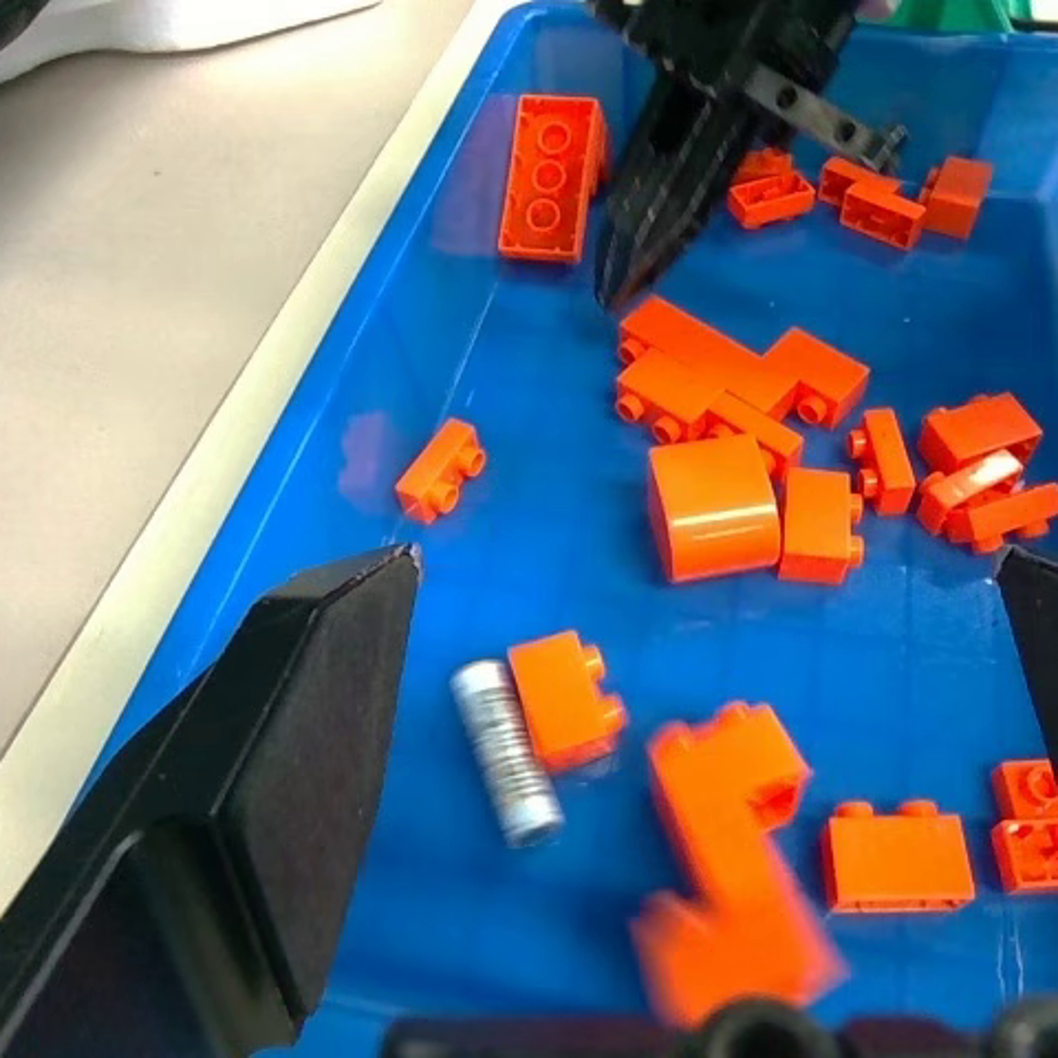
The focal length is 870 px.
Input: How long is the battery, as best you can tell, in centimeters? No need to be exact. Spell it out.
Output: Five centimetres
